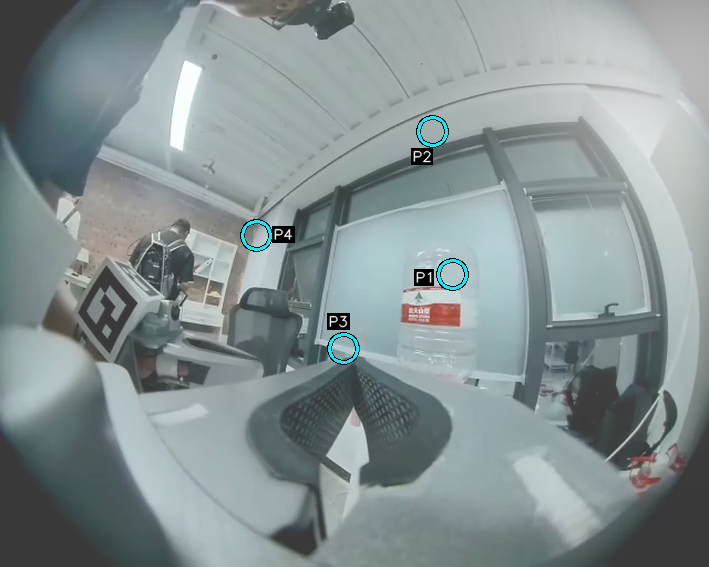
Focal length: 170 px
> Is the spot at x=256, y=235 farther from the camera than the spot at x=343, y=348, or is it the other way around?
Farther: the spot at x=256, y=235
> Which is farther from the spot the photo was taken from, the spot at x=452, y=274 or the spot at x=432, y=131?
Probably the spot at x=432, y=131.
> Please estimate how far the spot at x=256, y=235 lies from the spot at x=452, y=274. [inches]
About 129 inches apart.
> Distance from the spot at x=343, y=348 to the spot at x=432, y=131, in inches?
Best guess: 79 inches.
